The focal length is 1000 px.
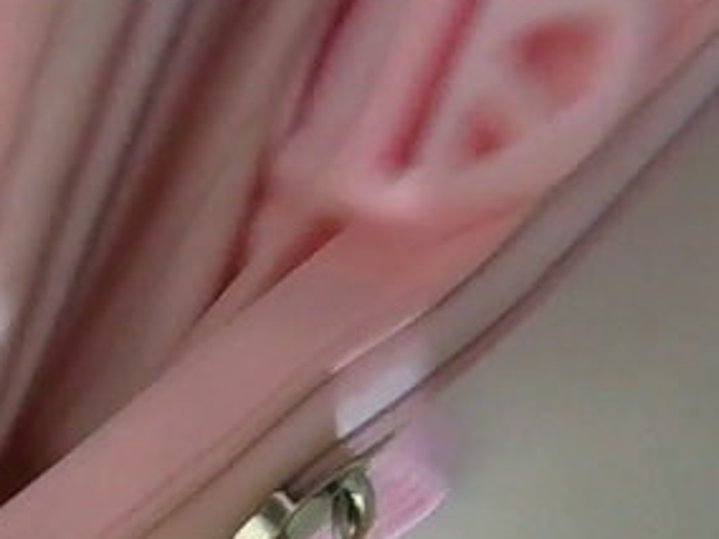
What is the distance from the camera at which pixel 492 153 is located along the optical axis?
8.4cm

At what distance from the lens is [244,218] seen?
94mm

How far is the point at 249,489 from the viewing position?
3.31 inches

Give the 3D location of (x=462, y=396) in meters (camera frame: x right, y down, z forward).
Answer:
(0.016, 0.019, 0.151)

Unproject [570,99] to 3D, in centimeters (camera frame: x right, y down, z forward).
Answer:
(1.7, -1.4, 8.2)

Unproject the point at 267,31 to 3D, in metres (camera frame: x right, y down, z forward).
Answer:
(-0.008, -0.021, 0.090)

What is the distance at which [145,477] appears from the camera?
84mm

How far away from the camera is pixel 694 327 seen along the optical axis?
0.454ft

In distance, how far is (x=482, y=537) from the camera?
148 millimetres

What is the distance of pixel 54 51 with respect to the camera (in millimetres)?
80

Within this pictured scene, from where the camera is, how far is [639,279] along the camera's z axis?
142 mm

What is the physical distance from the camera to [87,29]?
80 mm
